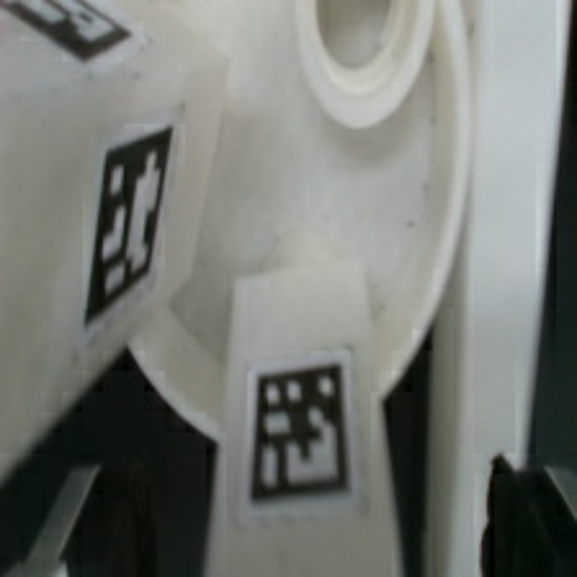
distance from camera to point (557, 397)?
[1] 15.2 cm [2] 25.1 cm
[1] 15.2 cm
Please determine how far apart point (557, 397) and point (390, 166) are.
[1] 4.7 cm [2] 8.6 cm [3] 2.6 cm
[2] 8.6 cm
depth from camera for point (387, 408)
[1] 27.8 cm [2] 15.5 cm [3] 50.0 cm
[2] 15.5 cm
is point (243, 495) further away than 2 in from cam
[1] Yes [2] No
[1] Yes
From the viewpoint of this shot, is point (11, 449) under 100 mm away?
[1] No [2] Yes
[2] Yes
